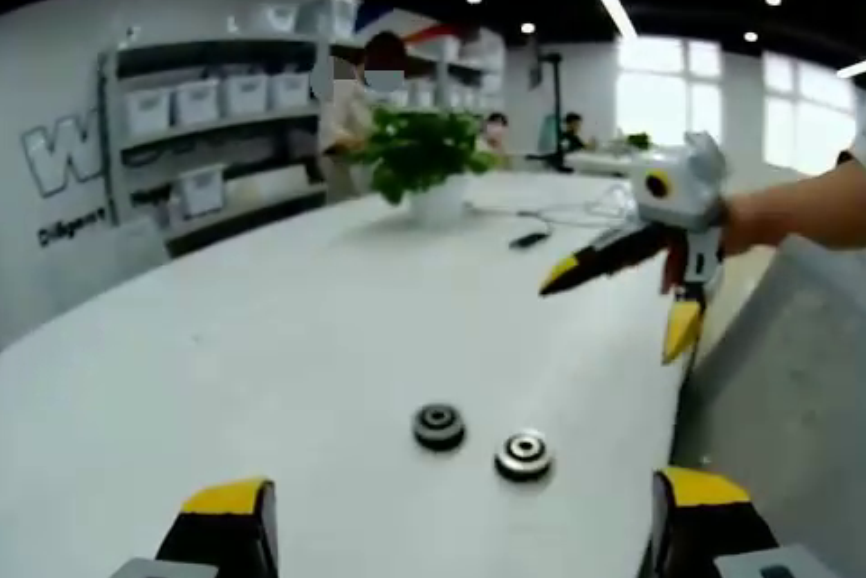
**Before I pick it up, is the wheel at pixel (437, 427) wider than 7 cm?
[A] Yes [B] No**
B

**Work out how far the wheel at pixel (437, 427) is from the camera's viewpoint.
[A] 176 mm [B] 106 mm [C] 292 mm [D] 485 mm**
C

